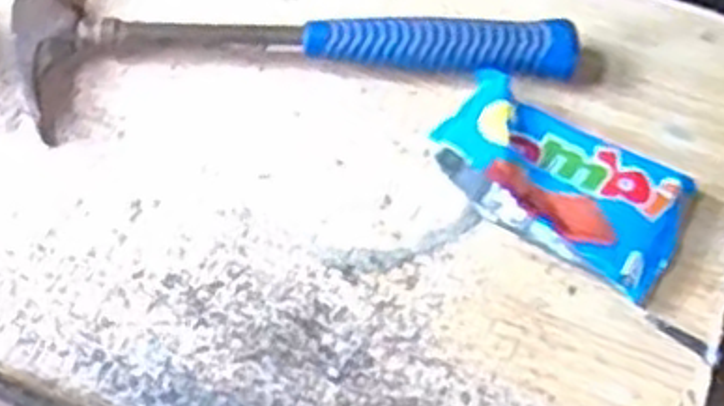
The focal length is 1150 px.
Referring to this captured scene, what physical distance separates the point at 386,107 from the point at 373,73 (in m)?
0.018

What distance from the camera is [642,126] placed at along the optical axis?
0.553 metres

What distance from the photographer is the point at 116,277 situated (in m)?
0.486

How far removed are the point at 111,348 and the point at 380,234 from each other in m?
0.127

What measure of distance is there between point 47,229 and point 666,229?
0.268 m

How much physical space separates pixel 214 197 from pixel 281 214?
0.101 ft

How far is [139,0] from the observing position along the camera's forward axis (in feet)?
1.834

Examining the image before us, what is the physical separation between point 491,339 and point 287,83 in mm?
151

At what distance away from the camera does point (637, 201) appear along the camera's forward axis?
510 millimetres

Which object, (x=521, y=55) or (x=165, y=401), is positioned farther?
(x=521, y=55)

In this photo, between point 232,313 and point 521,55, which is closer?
point 232,313

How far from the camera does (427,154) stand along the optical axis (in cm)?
53.1

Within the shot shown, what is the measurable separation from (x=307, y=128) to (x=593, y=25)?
0.155 meters

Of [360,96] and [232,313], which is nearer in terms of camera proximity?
[232,313]

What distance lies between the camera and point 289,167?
52.3 centimetres

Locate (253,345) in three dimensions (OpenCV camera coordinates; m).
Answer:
(-0.045, 0.059, 0.479)

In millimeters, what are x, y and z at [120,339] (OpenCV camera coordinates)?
(-100, 57, 473)

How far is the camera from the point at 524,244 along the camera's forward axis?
51.7cm

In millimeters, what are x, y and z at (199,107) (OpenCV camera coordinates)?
(-76, -44, 531)

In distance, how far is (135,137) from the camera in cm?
52.1

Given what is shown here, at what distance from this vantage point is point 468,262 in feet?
1.666
